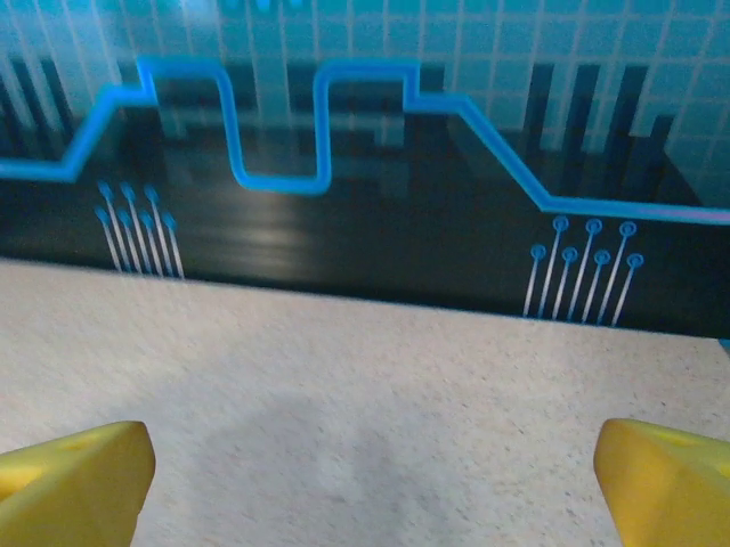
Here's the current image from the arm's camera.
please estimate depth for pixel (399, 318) Approximately 57.2 centimeters.
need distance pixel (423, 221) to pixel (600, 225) 20.4 centimeters
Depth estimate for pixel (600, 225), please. Looks like 51.2 centimeters.
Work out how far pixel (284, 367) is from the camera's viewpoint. 49.8 centimeters from the camera.
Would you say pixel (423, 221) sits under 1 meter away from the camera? Yep
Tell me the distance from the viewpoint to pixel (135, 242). The camera is 66.3 centimeters from pixel (135, 242).
